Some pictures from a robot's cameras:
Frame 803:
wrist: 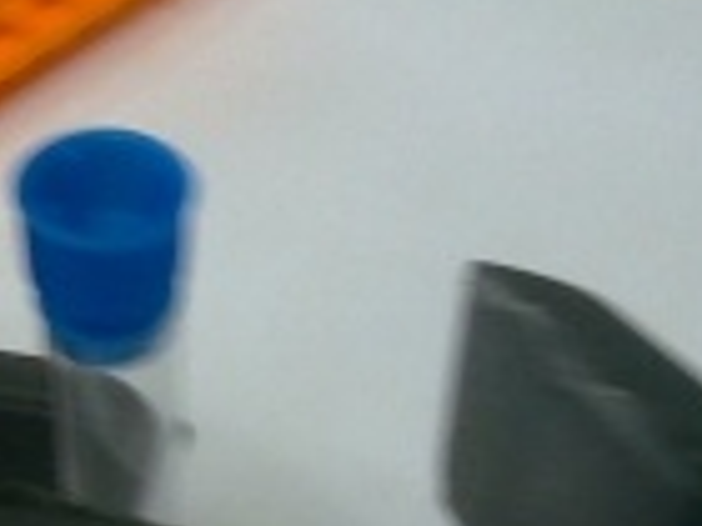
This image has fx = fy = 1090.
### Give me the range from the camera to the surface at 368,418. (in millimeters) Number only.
265

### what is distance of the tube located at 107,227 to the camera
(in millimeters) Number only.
101

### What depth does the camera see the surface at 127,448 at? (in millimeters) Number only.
117

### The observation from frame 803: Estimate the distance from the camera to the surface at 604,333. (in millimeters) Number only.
95

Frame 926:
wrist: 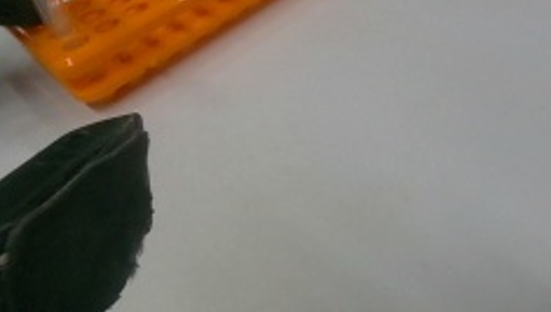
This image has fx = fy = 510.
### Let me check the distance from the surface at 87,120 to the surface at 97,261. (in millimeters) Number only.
305

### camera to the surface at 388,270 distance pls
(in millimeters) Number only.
234

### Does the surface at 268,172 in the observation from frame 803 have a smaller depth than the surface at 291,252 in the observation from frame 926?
no

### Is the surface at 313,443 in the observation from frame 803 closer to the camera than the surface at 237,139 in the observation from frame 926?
yes

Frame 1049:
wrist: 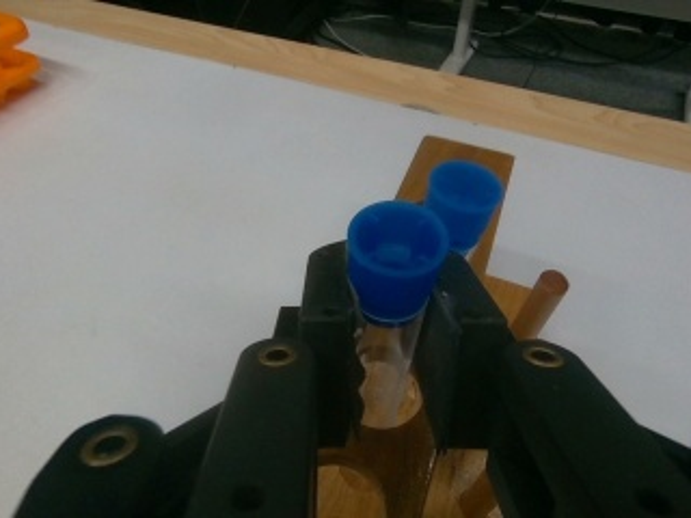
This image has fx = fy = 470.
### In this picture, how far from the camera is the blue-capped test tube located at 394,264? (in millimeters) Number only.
84

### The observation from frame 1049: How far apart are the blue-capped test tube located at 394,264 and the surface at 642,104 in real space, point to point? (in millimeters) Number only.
1740

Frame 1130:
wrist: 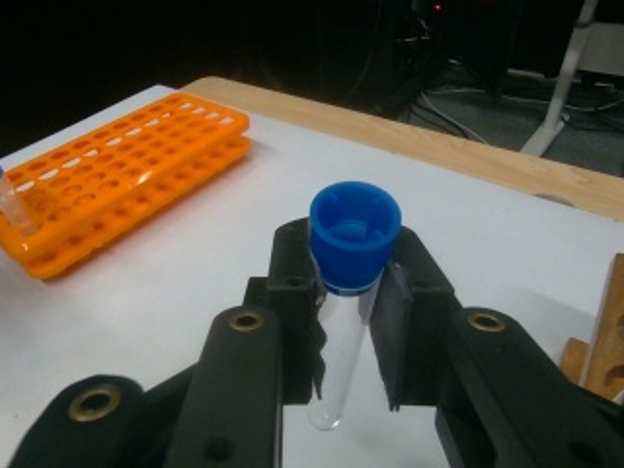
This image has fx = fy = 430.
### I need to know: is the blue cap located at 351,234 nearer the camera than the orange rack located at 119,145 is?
yes

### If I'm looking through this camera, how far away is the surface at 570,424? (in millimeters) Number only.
49

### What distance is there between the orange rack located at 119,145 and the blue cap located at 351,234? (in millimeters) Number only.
380

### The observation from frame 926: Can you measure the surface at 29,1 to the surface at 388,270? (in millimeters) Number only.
280

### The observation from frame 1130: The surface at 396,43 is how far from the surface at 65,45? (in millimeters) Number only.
1132

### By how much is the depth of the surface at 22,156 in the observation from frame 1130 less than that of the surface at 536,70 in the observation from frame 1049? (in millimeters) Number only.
1113

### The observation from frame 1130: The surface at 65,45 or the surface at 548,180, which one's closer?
surface at 548,180

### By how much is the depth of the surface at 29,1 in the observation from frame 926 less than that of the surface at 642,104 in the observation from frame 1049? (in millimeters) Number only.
1136

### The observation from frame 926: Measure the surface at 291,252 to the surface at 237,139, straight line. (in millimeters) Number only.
88

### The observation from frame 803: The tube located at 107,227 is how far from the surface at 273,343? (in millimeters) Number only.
182

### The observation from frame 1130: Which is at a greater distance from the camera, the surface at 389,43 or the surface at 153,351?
surface at 389,43

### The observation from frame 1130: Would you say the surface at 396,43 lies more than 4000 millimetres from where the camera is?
no

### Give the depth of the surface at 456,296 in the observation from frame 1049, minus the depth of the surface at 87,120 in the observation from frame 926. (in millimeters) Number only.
-280

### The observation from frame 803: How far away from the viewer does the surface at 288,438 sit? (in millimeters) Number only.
260

